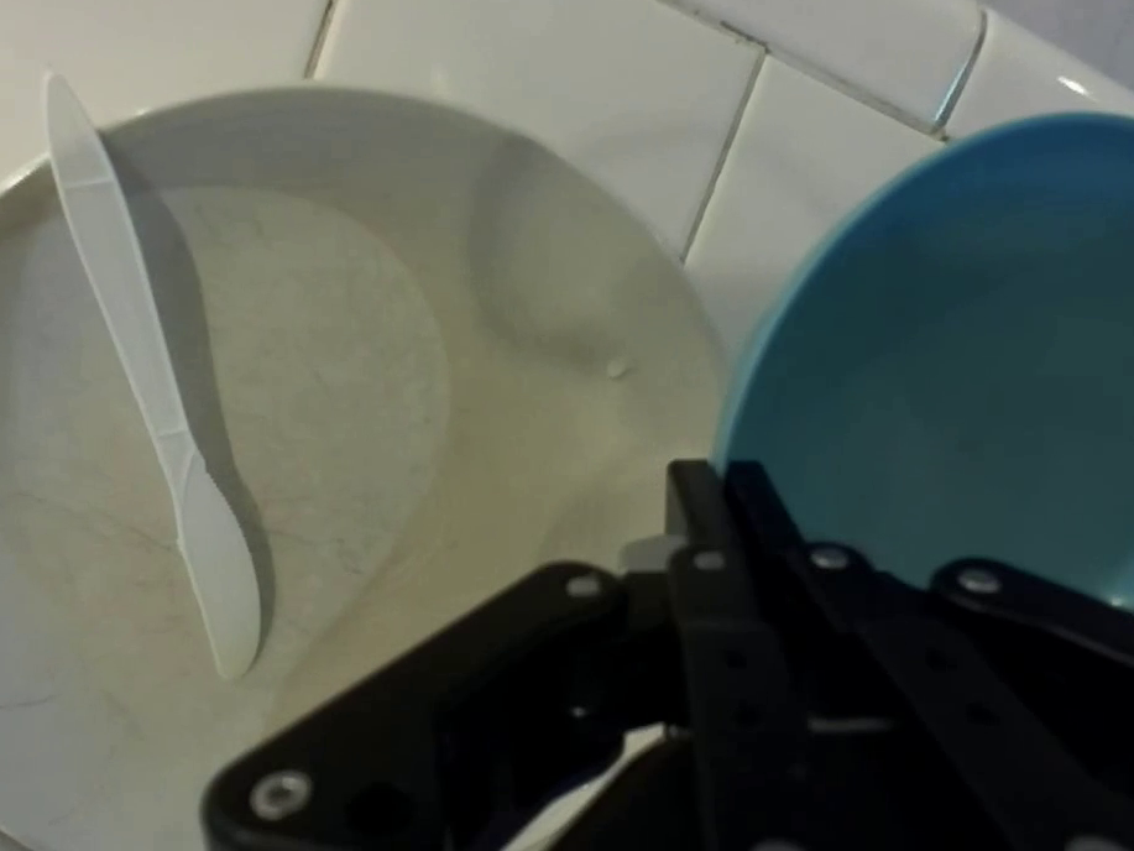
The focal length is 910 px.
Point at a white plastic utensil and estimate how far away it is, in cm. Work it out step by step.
Pixel: (210, 539)
Edge pixels: (53, 73), (251, 663)
Size in pixels = √((251 - 53)² + (663 - 73)²) = 622 px
Real size ≈ 15.2 cm
Distance from the camera = focal length × real size / size in pixels = 910 × 15.2 / 622 = 22.2 cm
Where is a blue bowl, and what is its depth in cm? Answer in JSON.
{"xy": [1024, 391], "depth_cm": 19.9}
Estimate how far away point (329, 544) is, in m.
0.250
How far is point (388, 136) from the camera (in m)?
0.210
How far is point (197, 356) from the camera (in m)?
0.226
